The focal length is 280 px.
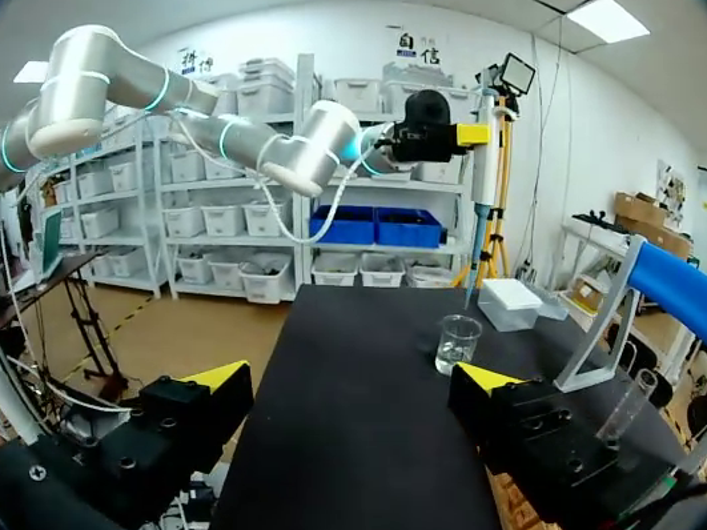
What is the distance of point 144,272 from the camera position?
7.202 feet

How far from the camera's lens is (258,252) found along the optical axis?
2.173 meters

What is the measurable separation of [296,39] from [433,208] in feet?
6.278

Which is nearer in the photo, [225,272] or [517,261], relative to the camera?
[225,272]

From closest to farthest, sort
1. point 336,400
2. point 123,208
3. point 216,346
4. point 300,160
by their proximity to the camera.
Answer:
point 336,400 → point 300,160 → point 216,346 → point 123,208

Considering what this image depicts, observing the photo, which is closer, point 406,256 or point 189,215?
point 189,215

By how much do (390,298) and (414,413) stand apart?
0.338 metres

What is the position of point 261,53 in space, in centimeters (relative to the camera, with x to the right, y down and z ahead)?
(-79.4, -182.8, 183.1)

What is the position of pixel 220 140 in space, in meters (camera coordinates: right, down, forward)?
(-0.268, -0.251, 0.481)

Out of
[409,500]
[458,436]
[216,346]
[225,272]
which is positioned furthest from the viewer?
[225,272]

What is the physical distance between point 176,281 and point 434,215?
2292 mm

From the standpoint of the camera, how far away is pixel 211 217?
1.831 metres

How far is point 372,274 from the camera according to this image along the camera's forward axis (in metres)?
1.897

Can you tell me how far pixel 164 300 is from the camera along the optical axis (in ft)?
6.595

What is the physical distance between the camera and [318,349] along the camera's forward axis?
0.469m

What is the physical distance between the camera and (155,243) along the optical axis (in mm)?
2087

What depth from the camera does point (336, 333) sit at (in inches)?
20.42

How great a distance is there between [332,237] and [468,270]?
0.921m

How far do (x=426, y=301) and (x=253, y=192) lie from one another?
1958 mm

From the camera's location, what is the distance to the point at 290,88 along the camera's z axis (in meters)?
1.724

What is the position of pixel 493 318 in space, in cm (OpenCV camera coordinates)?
(30.2, 11.6, 54.7)

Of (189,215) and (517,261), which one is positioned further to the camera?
(517,261)

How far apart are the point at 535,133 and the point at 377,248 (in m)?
1.871
